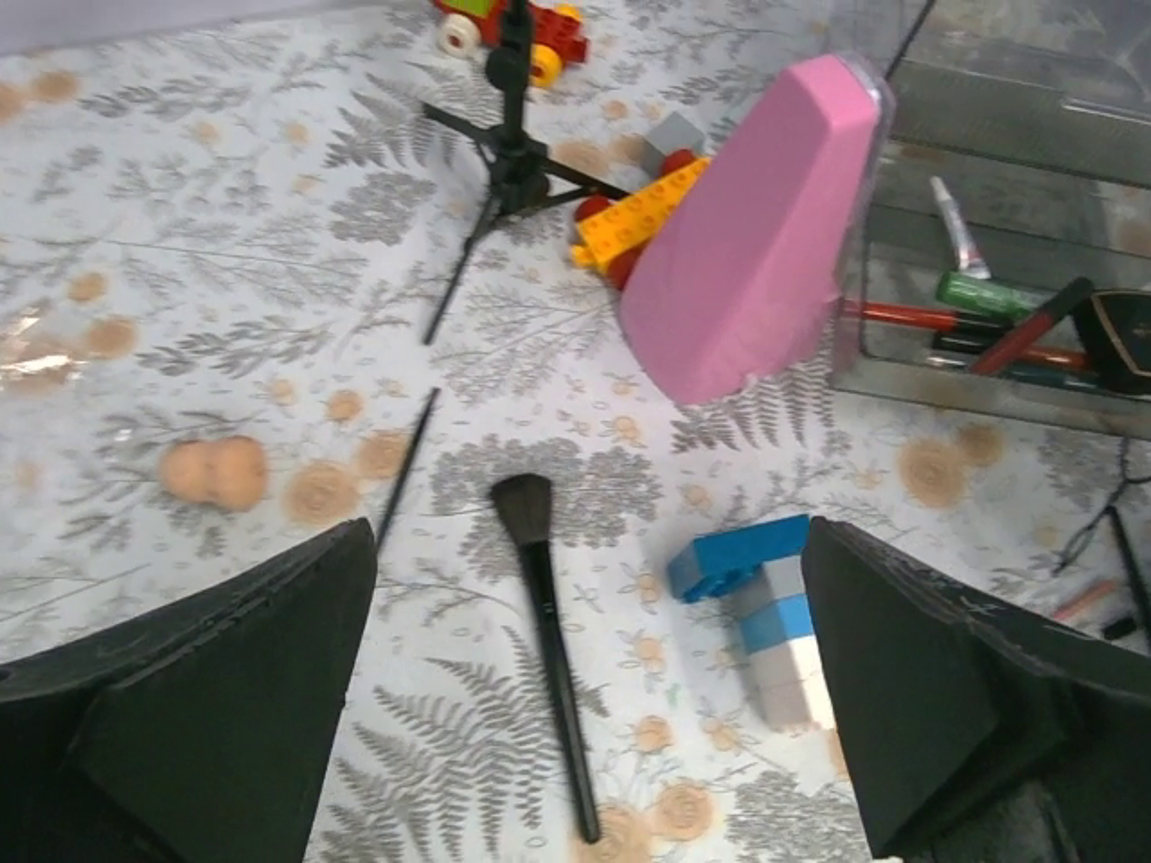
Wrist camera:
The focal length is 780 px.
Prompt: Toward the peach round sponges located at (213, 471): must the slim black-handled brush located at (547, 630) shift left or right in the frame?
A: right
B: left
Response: B

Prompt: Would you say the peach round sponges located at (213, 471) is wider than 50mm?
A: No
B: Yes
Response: A

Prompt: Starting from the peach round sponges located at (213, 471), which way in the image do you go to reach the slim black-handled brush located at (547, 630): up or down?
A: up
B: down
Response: B

